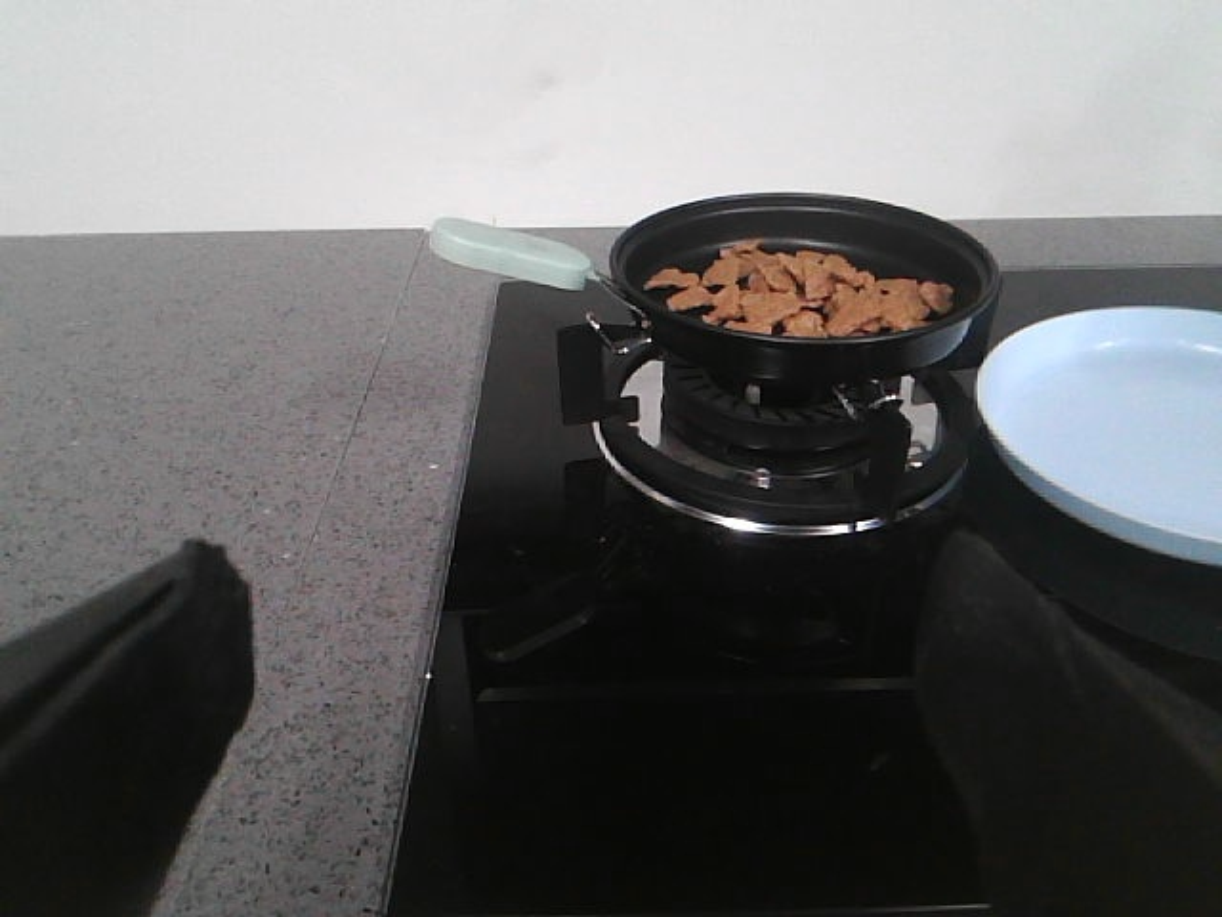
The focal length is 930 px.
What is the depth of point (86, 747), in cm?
7.1
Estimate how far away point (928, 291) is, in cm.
42.0
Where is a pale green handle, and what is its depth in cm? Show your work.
Pixel: (482, 247)
Edge pixels: (430, 234), (595, 273)
Size in the image = sqrt((595 - 430)**2 + (273 - 234)**2) = 170 px
True size ~ 6.6 cm
Depth = focal length * true size / size in the image = 930 * 6.6 / 170 = 36.1 cm
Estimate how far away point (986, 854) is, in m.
0.091
